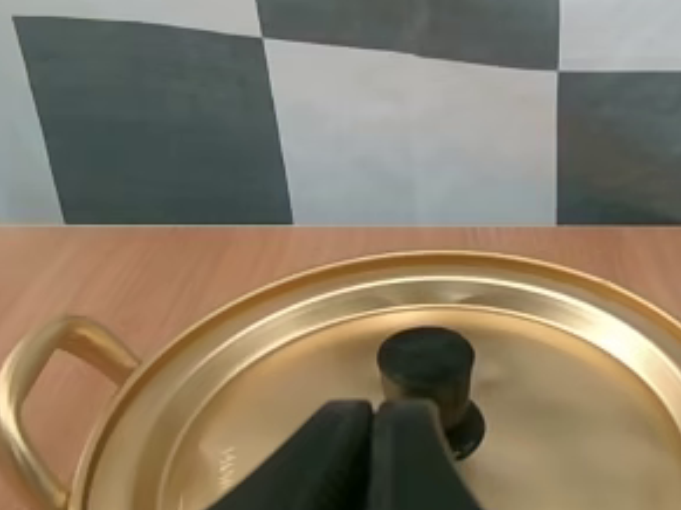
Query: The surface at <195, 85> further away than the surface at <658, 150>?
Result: yes
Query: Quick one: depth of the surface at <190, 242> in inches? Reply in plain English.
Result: The surface at <190, 242> appears at a camera distance of 18.5 inches.
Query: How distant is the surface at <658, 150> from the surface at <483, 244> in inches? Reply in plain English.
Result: Straight-line distance, the surface at <483, 244> to the surface at <658, 150>: 3.9 inches.
